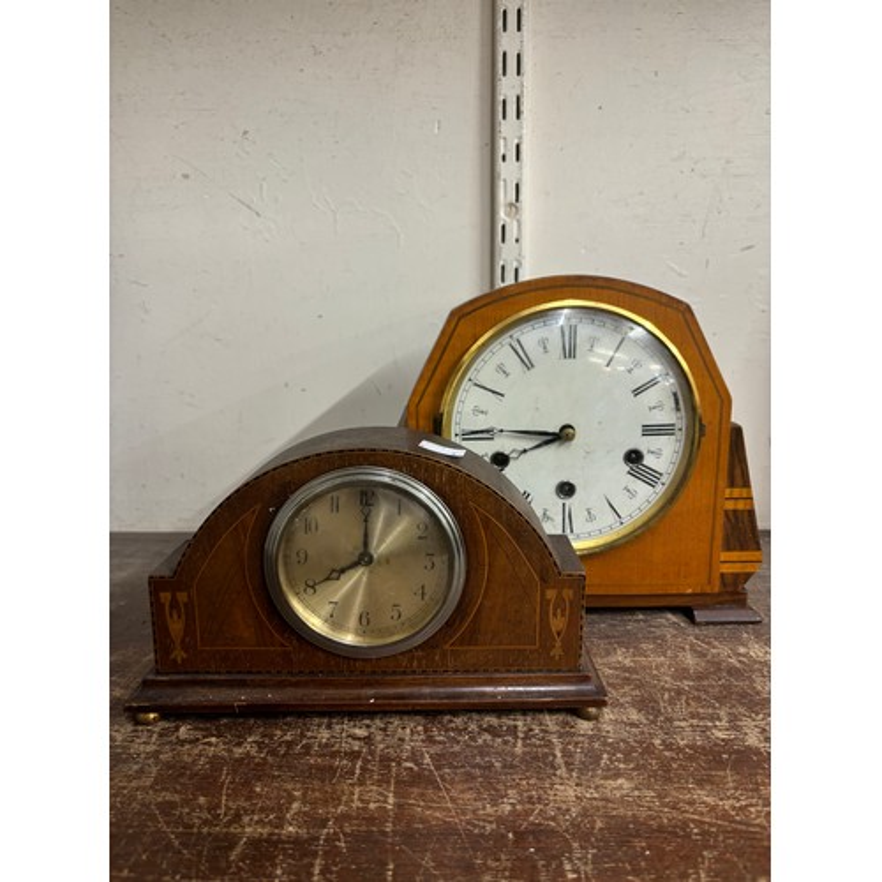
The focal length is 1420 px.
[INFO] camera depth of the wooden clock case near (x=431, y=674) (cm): 83.9
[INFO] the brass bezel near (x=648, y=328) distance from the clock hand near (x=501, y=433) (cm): 12.1
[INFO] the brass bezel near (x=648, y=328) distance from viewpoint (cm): 94.9
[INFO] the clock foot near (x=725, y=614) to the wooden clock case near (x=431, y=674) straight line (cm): 24.2
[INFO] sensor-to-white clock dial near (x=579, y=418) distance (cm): 96.4
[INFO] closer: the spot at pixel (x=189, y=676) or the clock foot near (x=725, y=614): spot at pixel (x=189, y=676)
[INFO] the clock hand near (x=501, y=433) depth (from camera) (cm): 96.2
